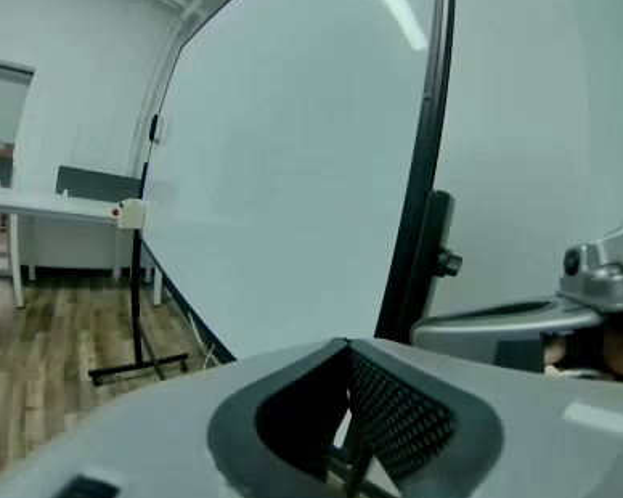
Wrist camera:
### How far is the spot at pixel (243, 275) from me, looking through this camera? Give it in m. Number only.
0.501

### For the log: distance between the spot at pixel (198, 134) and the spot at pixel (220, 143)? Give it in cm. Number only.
19.3

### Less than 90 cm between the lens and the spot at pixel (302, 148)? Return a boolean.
true

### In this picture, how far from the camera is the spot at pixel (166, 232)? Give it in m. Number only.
0.870

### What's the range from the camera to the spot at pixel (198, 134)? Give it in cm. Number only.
70.6

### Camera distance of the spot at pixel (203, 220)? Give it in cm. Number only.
64.0

